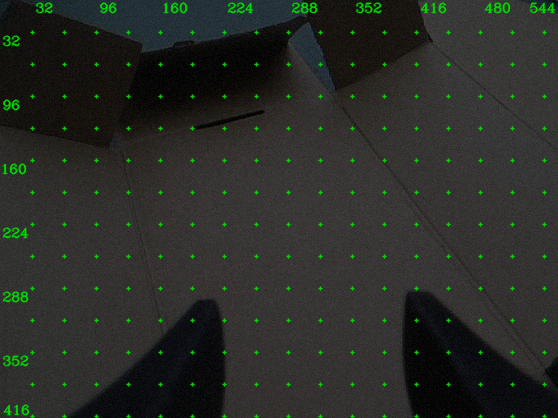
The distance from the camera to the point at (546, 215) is 0.357 meters.
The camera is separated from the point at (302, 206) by 0.377 meters.
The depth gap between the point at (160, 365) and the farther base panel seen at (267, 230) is 0.273 meters.
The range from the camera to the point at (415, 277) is 0.329 meters.
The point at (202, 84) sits 0.494 meters from the camera.
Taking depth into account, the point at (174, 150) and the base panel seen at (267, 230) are 0.113 meters apart.
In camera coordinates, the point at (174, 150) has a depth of 0.428 meters.
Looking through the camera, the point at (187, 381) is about 0.091 meters away.
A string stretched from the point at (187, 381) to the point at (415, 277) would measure 0.257 meters.
